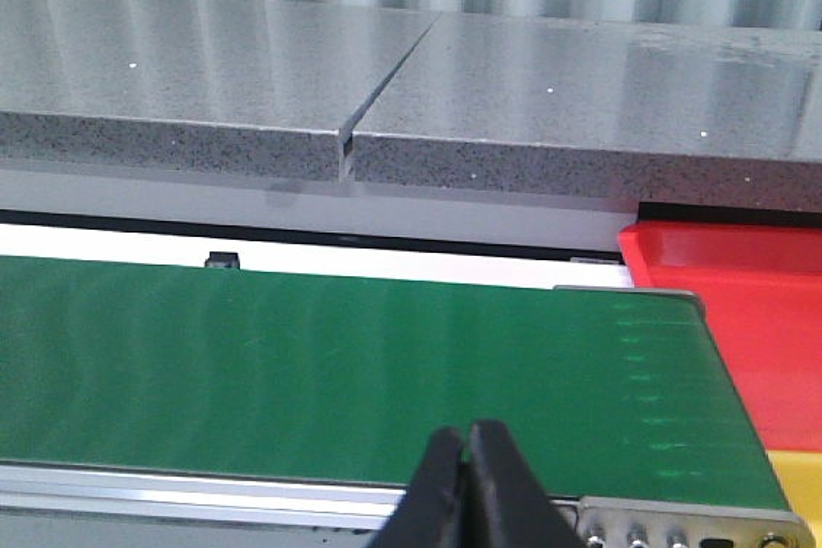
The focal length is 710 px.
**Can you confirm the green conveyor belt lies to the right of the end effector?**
nope

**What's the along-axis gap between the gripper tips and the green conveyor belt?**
In the gripper's forward direction, the gap from the tips to the green conveyor belt measures 6.9in.

